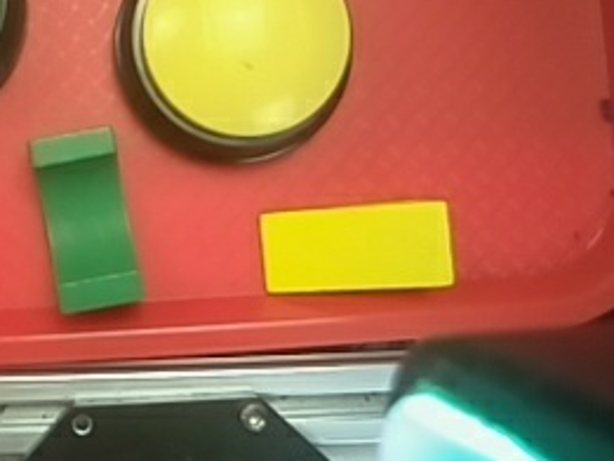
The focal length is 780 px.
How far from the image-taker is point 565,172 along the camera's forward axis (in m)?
0.334

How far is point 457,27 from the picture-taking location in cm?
32.2

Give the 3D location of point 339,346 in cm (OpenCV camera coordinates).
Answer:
(1.3, 4.3, 30.3)

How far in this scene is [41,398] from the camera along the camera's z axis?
26.4 cm

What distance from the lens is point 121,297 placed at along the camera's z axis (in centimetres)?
25.8

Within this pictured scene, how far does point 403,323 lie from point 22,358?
13.9 cm

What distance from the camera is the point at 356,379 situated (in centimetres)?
29.8

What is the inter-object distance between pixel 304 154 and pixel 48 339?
11.9cm

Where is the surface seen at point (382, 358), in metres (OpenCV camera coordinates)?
(0.028, 0.047, 0.304)

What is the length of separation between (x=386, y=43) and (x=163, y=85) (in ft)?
0.327

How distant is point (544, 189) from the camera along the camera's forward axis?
1.089ft

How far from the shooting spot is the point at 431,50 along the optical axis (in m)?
0.319

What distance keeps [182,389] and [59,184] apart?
8.5 centimetres

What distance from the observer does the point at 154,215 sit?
0.950 ft

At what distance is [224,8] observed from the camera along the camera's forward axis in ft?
0.848

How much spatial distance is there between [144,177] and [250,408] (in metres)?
0.091

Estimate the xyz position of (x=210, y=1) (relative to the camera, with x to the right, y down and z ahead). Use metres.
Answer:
(-0.030, -0.077, 0.258)

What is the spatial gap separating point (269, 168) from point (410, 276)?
0.064m
